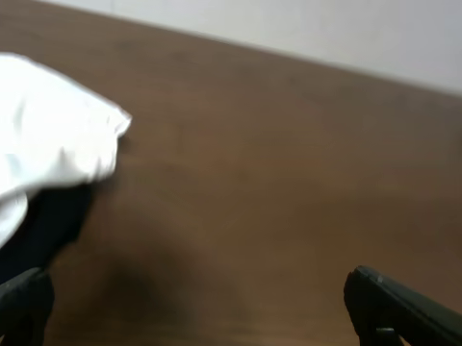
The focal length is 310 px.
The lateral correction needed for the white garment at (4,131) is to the left.
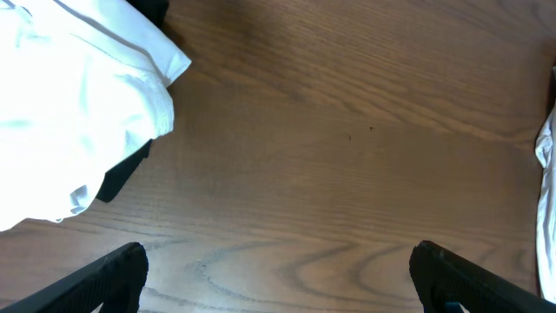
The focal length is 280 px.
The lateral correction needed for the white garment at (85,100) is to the left.
